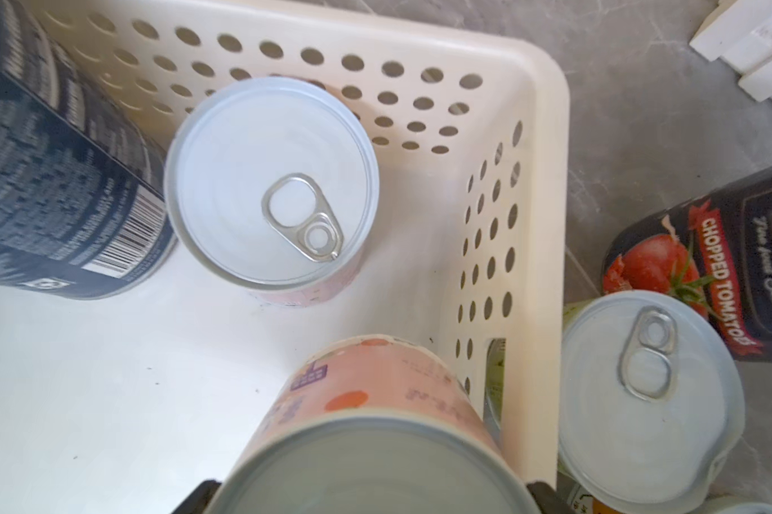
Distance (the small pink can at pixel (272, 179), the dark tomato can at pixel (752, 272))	7 inches
